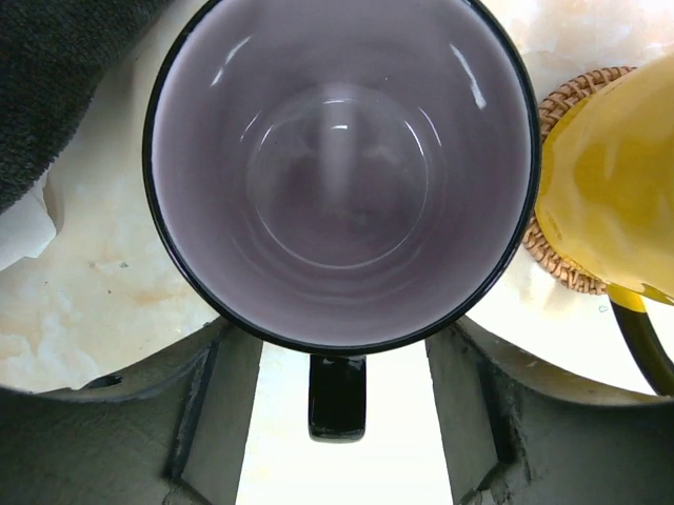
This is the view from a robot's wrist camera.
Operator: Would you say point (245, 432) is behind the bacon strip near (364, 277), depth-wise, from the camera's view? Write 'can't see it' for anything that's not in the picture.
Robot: can't see it
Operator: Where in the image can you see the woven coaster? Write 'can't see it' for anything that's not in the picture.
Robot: (563, 269)
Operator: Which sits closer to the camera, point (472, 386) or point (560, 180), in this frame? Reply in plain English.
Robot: In the depth comparison of point (472, 386) and point (560, 180), the closer one is point (472, 386).
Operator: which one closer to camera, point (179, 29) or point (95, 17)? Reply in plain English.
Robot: Between point (95, 17) and point (179, 29), the nearer to the camera turns out to be point (95, 17).
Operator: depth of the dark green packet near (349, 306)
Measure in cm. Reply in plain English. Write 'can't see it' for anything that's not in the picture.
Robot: can't see it
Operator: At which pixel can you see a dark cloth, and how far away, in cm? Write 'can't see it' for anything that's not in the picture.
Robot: (54, 85), 11.7 cm
